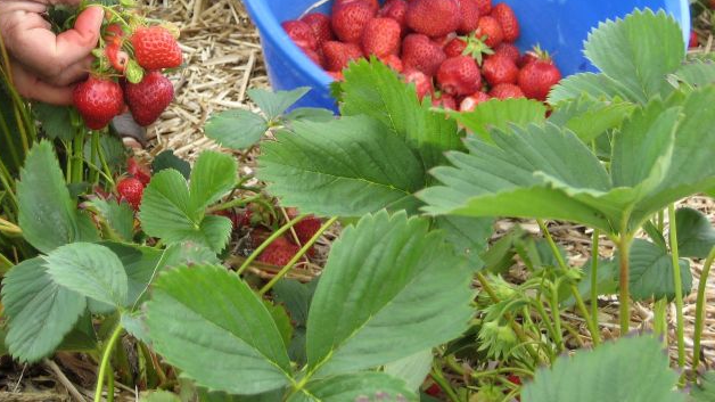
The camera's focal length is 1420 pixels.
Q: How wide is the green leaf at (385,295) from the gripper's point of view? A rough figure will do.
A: 7 cm
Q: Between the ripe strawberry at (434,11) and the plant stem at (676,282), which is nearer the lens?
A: The plant stem
